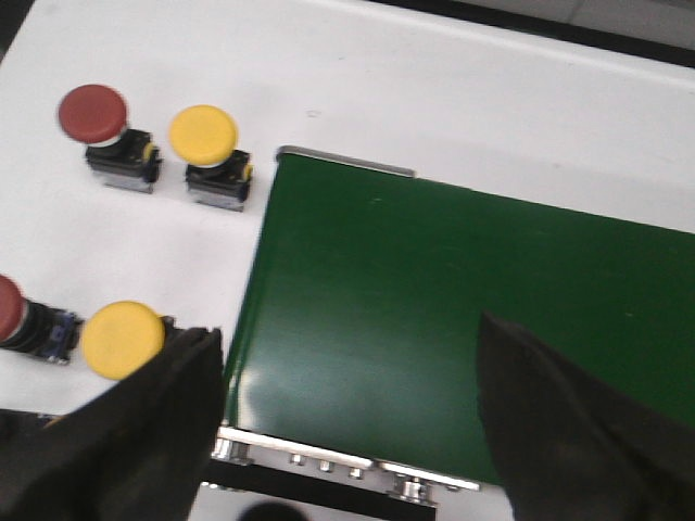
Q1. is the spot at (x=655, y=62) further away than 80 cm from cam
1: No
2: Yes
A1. 1

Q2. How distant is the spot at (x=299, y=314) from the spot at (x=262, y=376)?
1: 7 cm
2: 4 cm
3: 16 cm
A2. 2

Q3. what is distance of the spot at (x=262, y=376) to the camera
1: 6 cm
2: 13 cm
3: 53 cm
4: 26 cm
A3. 4

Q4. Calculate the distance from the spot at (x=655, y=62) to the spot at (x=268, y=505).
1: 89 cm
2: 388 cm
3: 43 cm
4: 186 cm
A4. 3

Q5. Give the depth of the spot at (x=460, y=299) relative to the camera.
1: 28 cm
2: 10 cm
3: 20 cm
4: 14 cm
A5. 1

